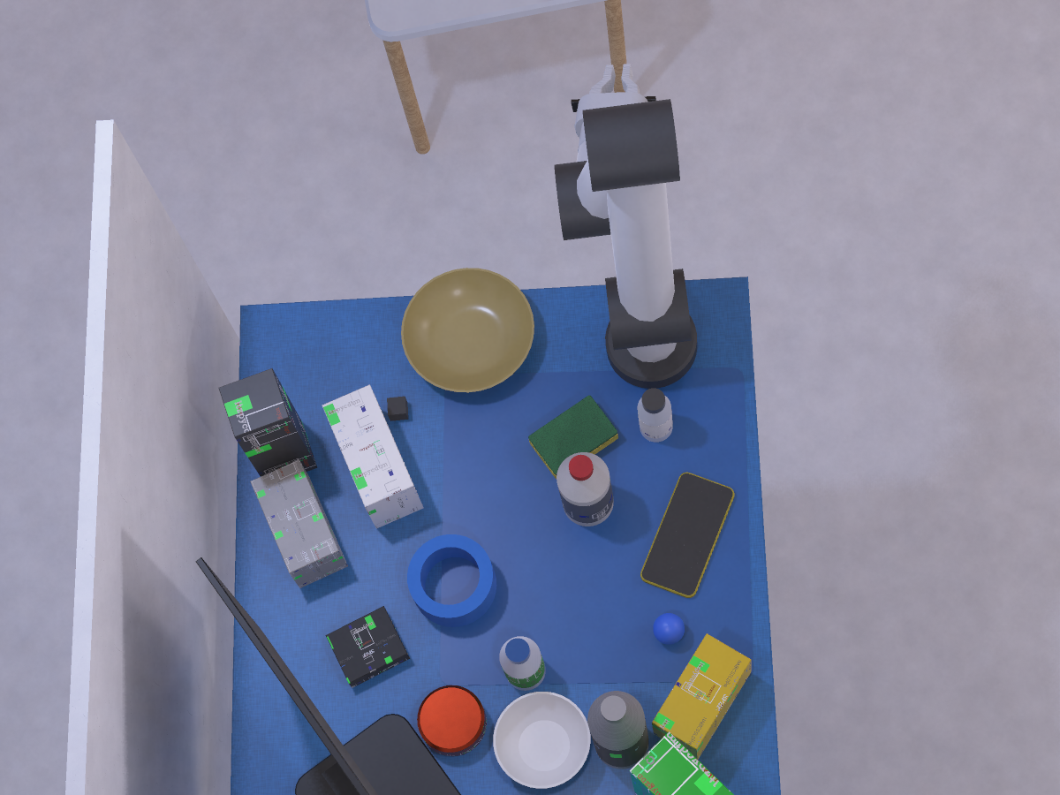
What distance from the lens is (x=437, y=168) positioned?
4138mm

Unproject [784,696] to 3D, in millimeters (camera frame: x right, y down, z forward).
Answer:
(428, 502, 3749)

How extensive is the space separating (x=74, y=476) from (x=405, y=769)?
1.404 meters

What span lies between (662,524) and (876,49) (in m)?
1.577

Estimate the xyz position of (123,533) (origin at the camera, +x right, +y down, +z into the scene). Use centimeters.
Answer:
(-45.3, 15.2, 248.8)

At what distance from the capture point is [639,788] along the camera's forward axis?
103.32 inches

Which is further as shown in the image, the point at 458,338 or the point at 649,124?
the point at 458,338

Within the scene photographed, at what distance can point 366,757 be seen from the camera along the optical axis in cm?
280.6

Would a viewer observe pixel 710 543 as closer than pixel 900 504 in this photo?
Yes

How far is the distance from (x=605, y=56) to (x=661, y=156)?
1747 millimetres

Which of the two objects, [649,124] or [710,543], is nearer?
[649,124]

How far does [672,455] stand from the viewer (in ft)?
9.563

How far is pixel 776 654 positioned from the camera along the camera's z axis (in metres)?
3.774

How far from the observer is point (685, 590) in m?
2.844

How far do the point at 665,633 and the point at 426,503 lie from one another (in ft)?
1.200

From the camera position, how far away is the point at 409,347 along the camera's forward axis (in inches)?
116.72

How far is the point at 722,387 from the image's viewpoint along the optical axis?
9.648 ft
